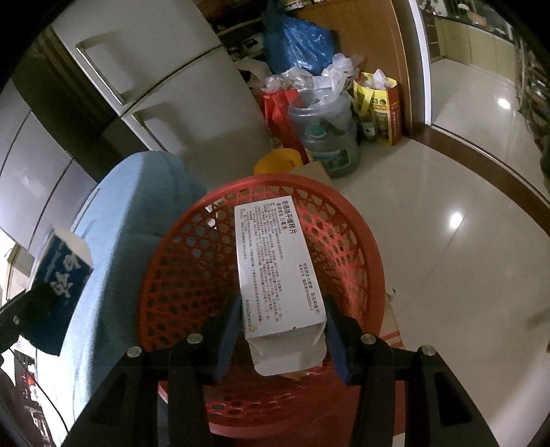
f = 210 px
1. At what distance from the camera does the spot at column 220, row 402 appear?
Roughly 14 cm
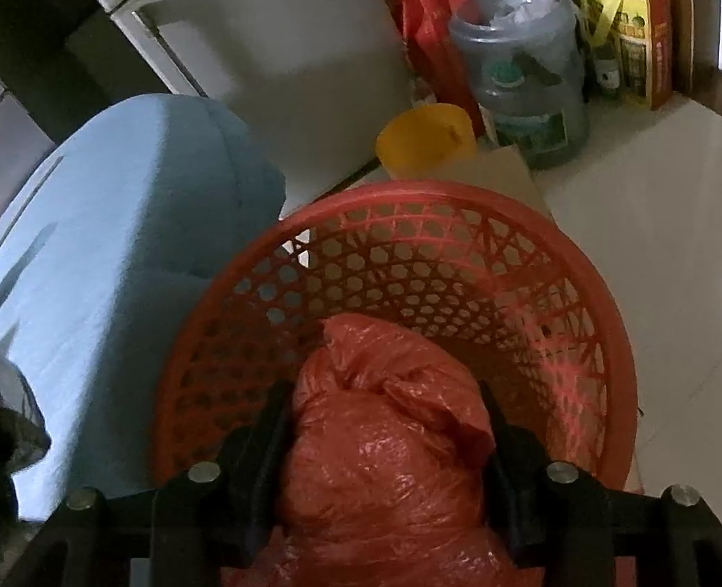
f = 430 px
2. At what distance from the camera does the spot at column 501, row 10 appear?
Roughly 73 cm
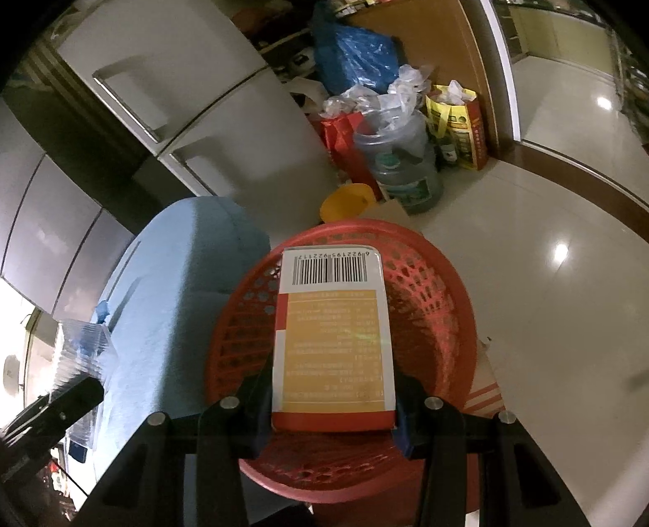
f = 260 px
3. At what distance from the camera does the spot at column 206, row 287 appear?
Roughly 25 cm
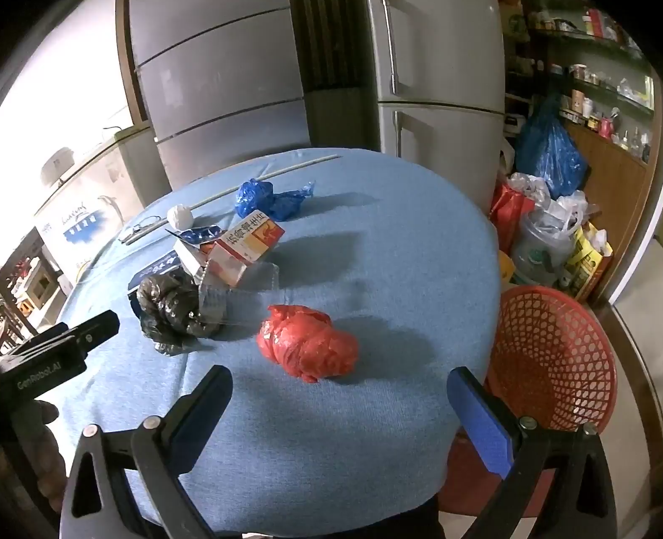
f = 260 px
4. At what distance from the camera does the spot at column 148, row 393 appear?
Roughly 19 cm
